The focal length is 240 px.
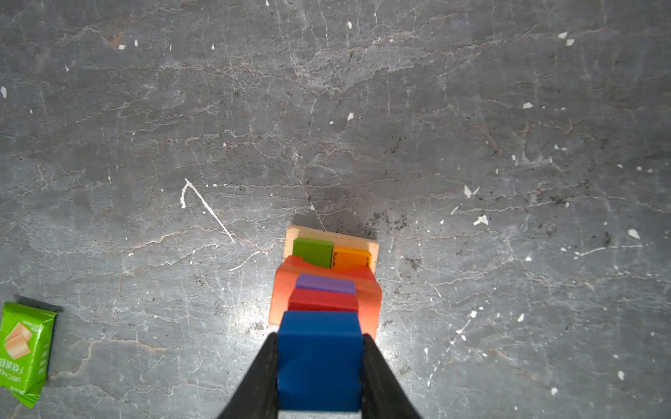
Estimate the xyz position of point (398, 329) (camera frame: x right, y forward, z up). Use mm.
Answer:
(66, 200, -94)

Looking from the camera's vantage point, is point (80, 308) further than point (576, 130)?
Yes

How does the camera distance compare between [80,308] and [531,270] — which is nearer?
[531,270]

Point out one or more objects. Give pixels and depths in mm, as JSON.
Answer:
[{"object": "red cube", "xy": [323, 301], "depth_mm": 101}, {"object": "blue cube", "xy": [319, 374], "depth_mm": 81}]

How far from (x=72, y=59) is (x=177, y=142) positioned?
12.6 centimetres

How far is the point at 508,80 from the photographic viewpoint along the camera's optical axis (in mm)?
184

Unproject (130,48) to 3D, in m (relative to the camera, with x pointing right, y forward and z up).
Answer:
(-0.171, 0.212, 0.138)

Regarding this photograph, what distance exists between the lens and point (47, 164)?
0.23 metres

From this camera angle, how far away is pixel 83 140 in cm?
22.1

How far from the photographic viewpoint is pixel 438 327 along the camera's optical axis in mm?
197

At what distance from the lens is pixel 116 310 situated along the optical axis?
0.737 ft

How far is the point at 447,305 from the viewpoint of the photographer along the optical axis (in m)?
0.20

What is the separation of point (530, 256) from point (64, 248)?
417 millimetres

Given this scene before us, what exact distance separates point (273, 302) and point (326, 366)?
0.06m

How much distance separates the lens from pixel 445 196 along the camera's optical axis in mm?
192

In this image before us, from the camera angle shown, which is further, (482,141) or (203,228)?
(203,228)

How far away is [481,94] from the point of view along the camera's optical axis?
0.19 m

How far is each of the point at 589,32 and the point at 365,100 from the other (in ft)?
0.56
